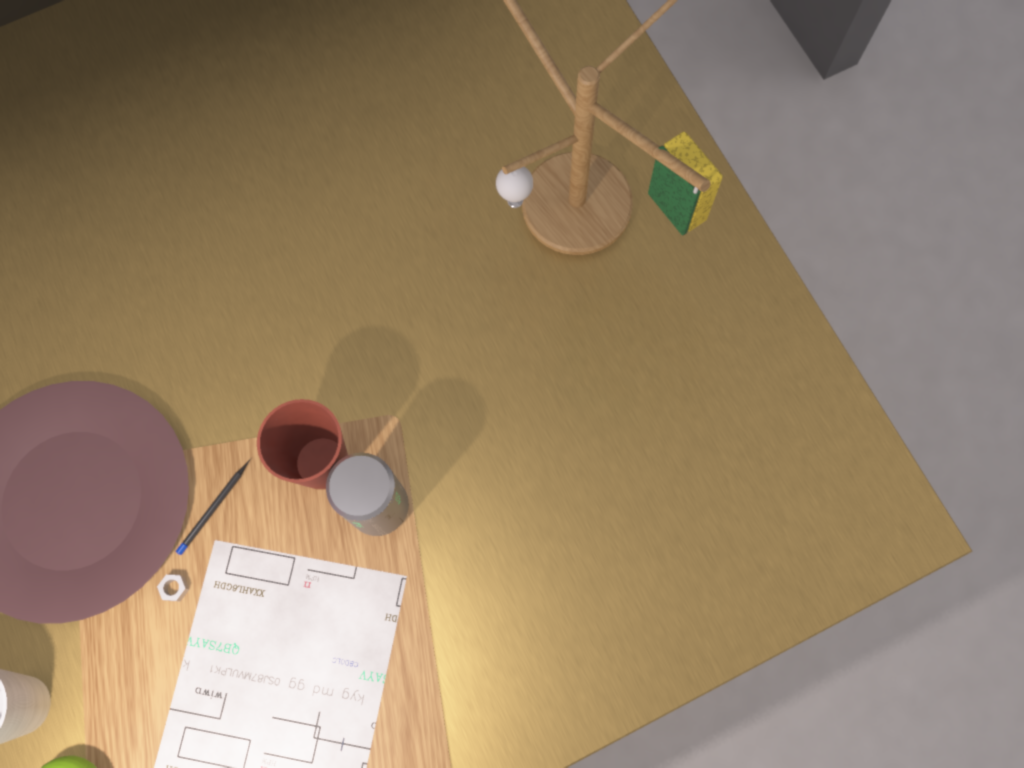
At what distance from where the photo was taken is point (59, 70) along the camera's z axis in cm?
122.1

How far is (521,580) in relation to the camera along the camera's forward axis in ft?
3.397

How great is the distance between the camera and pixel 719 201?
1152 millimetres

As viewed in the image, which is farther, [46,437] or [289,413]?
[46,437]

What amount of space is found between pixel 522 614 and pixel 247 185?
23.41 inches

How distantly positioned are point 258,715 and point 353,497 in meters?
0.260

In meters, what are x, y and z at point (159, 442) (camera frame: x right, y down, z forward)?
(-0.383, 0.064, 1.070)

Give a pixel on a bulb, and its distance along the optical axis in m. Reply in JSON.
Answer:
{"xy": [515, 186], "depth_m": 0.974}

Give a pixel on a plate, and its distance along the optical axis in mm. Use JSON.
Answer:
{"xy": [84, 499], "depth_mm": 1063}

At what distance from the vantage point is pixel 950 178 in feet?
6.319

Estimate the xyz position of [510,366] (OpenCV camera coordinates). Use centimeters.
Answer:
(-0.2, -2.0, 110.1)

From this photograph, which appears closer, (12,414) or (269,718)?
(269,718)

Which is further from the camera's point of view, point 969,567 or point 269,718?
point 969,567

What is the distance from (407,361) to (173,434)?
265 millimetres

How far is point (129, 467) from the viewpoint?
3.517 feet

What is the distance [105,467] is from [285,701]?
12.68 inches

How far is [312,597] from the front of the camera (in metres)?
1.033

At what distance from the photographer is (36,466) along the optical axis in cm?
107.4

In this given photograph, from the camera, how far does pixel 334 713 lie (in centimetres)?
100.0
